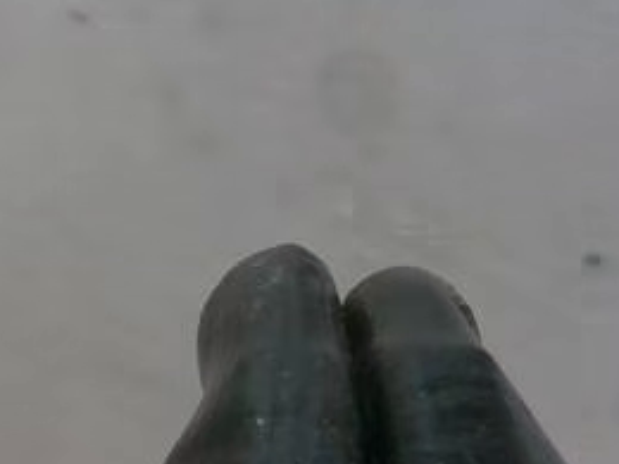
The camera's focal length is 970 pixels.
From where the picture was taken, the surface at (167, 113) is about 0.659m away.
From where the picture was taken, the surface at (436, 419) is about 0.067m away.
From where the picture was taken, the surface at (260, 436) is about 0.065m away.
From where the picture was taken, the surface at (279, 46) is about 0.619m away.
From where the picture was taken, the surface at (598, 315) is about 0.567m away.
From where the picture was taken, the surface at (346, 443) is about 0.066m away.
